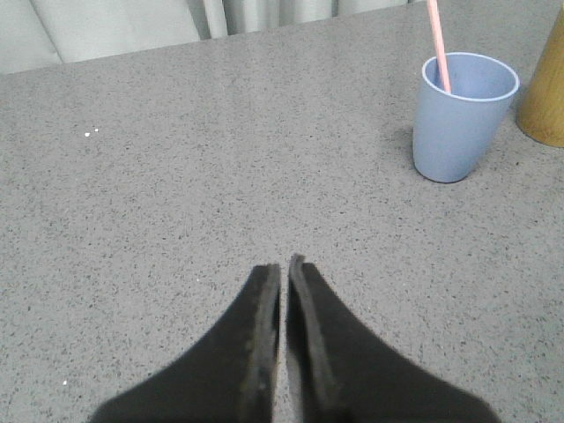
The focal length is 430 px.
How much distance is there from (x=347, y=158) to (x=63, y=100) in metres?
0.37

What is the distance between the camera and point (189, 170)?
45.3 cm

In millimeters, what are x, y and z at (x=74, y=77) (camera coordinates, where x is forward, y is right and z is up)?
(589, -281, 155)

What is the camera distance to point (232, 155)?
0.47 m

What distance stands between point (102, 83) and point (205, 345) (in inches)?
22.60

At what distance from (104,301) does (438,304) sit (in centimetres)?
26.3

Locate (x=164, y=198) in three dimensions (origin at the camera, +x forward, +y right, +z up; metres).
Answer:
(0.425, -0.116, -0.007)

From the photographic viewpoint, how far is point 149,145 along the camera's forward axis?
483 millimetres

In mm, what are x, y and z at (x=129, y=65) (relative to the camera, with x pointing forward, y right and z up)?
(607, -214, 176)

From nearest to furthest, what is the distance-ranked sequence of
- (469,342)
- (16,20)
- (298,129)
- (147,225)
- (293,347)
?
(293,347) → (469,342) → (147,225) → (298,129) → (16,20)

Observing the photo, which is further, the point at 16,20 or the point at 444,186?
the point at 16,20

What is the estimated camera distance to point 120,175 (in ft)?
1.48

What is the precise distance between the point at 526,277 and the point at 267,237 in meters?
0.21

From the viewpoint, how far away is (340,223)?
0.40 meters

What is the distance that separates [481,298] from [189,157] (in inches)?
12.20

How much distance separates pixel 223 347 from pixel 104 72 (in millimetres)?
602

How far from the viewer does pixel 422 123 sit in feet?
1.29

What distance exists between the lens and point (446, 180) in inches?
16.63

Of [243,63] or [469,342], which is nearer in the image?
[469,342]

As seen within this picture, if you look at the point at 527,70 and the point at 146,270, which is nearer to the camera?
the point at 146,270

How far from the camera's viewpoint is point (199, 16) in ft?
2.11

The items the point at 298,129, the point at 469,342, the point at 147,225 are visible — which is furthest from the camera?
the point at 298,129

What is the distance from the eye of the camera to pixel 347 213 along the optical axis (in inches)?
15.91
